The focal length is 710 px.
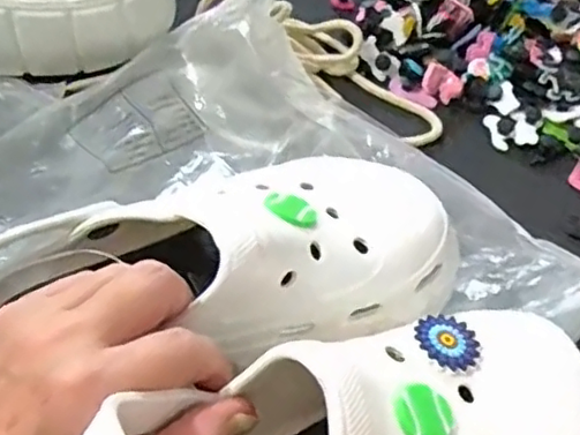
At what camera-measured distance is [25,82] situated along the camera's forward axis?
0.49 m

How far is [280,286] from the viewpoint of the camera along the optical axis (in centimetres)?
29.5

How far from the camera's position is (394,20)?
0.52 m

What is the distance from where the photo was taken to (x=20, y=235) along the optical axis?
31.1 centimetres

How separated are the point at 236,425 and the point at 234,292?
0.05 m

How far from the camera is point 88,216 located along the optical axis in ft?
1.04

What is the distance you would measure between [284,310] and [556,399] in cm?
11.5

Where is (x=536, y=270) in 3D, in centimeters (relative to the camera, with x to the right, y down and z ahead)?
(13.0, 2.9, 37.7)

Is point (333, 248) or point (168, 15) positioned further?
point (168, 15)

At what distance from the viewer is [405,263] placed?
0.33 meters

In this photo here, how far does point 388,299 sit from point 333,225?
43 mm

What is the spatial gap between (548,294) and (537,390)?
97 millimetres

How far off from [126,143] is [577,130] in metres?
0.29

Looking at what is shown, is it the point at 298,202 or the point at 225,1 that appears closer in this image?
the point at 298,202

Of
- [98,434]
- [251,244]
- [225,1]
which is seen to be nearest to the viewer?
[98,434]

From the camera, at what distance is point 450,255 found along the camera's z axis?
357 mm

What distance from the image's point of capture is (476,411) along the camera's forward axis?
26.8cm

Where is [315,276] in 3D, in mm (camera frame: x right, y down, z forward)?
(11, 26, 303)

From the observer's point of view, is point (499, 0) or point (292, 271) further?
point (499, 0)

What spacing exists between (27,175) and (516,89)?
0.33 meters

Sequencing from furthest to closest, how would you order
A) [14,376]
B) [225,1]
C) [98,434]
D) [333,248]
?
[225,1]
[333,248]
[14,376]
[98,434]

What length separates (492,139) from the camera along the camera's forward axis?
18.76 inches

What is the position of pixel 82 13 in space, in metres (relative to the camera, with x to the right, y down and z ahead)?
(-0.135, -0.132, 0.463)
